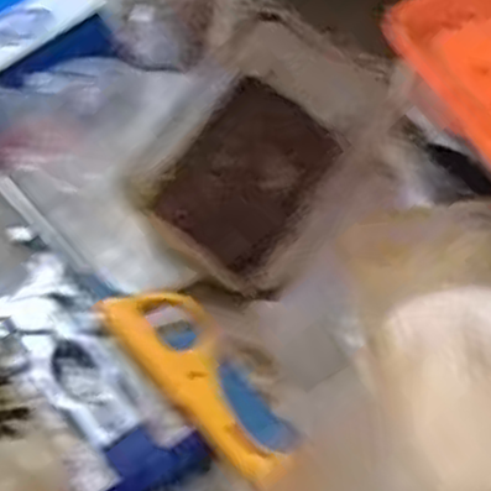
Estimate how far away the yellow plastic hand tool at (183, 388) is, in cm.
52.2
